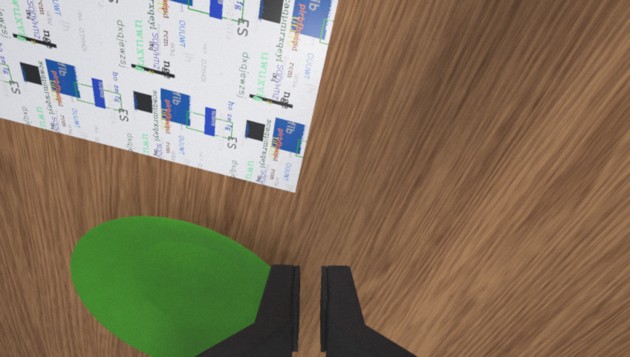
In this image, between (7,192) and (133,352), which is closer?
(7,192)

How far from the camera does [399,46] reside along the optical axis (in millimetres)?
208

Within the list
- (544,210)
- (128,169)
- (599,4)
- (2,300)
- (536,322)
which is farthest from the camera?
(2,300)

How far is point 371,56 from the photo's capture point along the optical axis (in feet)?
0.698

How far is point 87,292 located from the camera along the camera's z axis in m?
0.340

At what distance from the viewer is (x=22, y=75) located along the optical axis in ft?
0.822

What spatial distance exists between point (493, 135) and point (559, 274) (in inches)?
5.31

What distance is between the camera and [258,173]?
0.268 metres

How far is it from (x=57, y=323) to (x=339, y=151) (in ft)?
1.297

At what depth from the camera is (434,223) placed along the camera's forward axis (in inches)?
10.67

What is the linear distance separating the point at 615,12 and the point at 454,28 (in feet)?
0.250

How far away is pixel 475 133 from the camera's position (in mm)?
229

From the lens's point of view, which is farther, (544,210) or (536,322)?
(536,322)

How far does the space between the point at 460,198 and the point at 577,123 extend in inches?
3.19

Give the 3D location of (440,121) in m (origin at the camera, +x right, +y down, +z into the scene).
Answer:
(0.077, -0.035, 0.228)

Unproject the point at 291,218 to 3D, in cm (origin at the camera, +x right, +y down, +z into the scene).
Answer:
(-1.8, 3.1, 28.7)

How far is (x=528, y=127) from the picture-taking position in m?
0.223

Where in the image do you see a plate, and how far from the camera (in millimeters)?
(167,283), 346 millimeters
